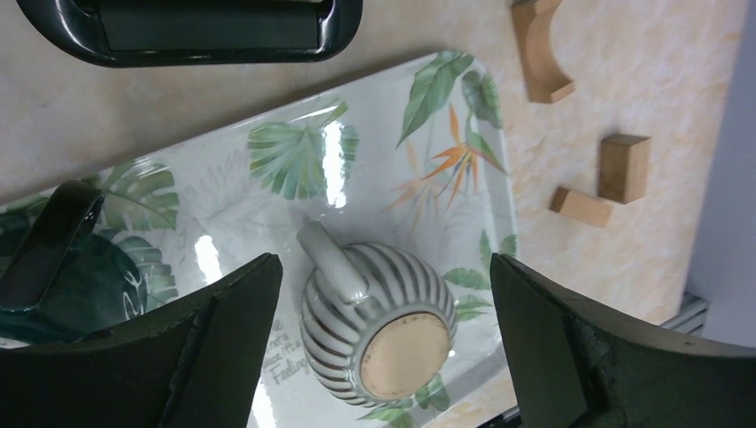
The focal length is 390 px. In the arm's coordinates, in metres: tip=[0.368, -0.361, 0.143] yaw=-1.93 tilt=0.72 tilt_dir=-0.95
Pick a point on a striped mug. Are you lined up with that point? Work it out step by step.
Striped mug: at (379, 320)
Going straight down, the gripper lands at: (304, 196)
Error right in the image ~ 0.020 m
Error up in the image ~ -0.056 m
Image right, in the arm's axes = (cos(yaw), sin(yaw)) = (cos(-1.93), sin(-1.93)) = (-0.352, -0.936)
Image up, in the arm's axes = (-sin(yaw), cos(yaw)) = (0.936, -0.352)
Move = error right * image right + error up * image up = 0.020 * (-0.352, -0.936) + (-0.056) * (0.936, -0.352) = (-0.059, 0.001) m
Goal = tip + move = (0.368, -0.361) + (-0.059, 0.001) = (0.309, -0.360) m
Length of the move = sqrt((-0.059)**2 + 0.001**2) = 0.059 m
Lined up (within 0.02 m)? 0.059 >= 0.02, so no
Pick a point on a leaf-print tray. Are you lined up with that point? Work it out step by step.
Leaf-print tray: at (376, 156)
Going straight down, the gripper lands at: (304, 196)
Error right in the image ~ 0.052 m
Error up in the image ~ 0.024 m
Image right, in the arm's axes = (cos(yaw), sin(yaw)) = (cos(-1.93), sin(-1.93)) = (-0.352, -0.936)
Image up, in the arm's axes = (-sin(yaw), cos(yaw)) = (0.936, -0.352)
Move = error right * image right + error up * image up = 0.052 * (-0.352, -0.936) + 0.024 * (0.936, -0.352) = (0.004, -0.057) m
Goal = tip + move = (0.368, -0.361) + (0.004, -0.057) = (0.372, -0.418) m
Length of the move = sqrt(0.004**2 + (-0.057)**2) = 0.057 m
Lined up (within 0.02 m)? 0.057 >= 0.02, so no
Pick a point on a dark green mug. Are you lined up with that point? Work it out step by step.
Dark green mug: at (71, 281)
Going straight down, the gripper lands at: (304, 196)
Error right in the image ~ -0.115 m
Error up in the image ~ -0.013 m
Image right, in the arm's axes = (cos(yaw), sin(yaw)) = (cos(-1.93), sin(-1.93)) = (-0.352, -0.936)
Image up, in the arm's axes = (-sin(yaw), cos(yaw)) = (0.936, -0.352)
Move = error right * image right + error up * image up = -0.115 * (-0.352, -0.936) + (-0.013) * (0.936, -0.352) = (0.028, 0.112) m
Goal = tip + move = (0.368, -0.361) + (0.028, 0.112) = (0.396, -0.249) m
Length of the move = sqrt(0.028**2 + 0.112**2) = 0.115 m
Lined up (within 0.02 m)? 0.115 >= 0.02, so no
